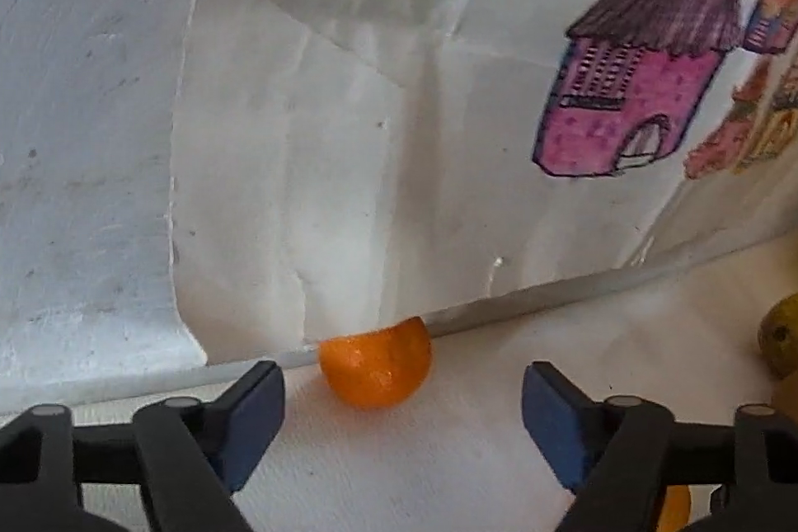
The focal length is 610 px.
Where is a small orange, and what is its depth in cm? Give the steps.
Position in the image: (373, 369)
Edge pixels: (327, 381), (432, 354)
Size in pixels = √((432 − 327)² + (381 − 354)²) = 108 px
True size ≈ 3.2 cm
Depth = focal length × true size ÷ size in pixels = 610 × 3.2 ÷ 108 = 18.1 cm
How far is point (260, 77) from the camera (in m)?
0.108
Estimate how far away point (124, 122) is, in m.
0.105
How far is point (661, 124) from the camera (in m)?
0.188
